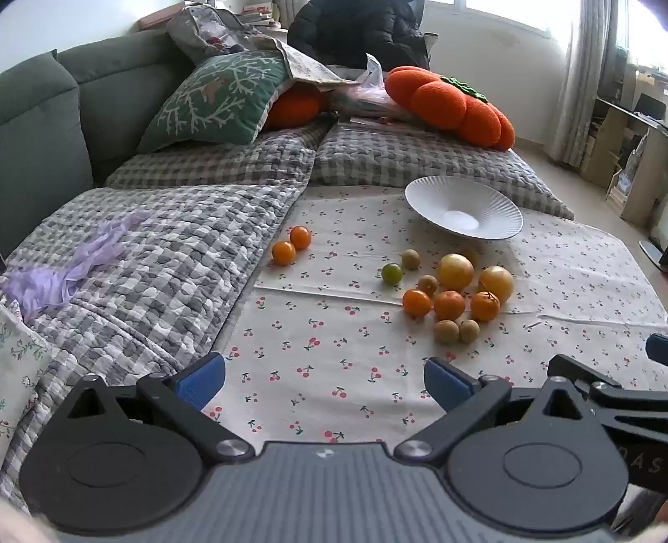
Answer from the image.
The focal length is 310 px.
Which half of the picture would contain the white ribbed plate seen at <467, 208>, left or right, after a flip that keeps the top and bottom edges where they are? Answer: left
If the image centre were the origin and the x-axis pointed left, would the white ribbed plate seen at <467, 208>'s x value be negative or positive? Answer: negative
